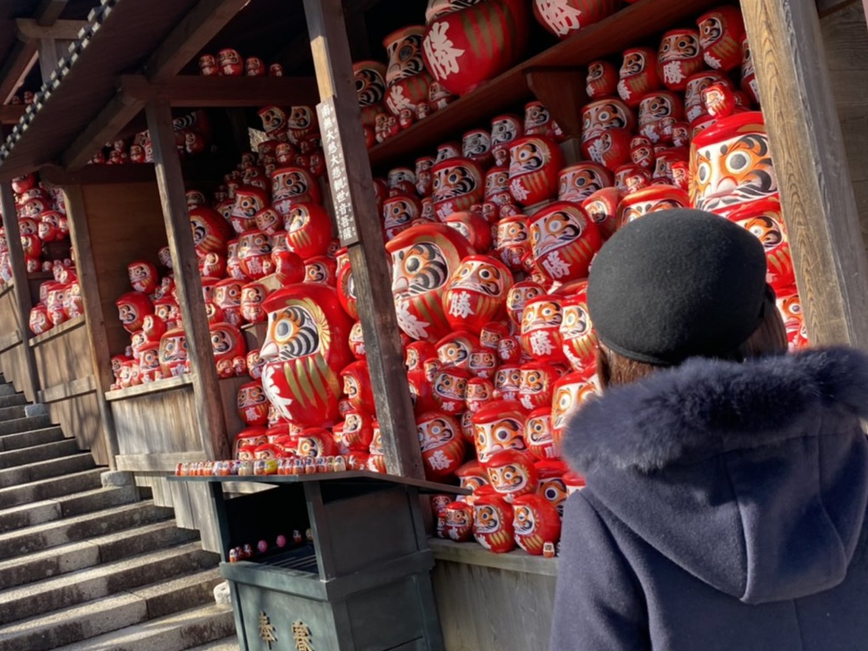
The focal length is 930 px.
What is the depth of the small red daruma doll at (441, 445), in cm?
491.0
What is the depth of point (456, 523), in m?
4.691
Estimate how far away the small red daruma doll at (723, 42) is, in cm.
446.9
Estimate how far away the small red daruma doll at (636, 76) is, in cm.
489.5
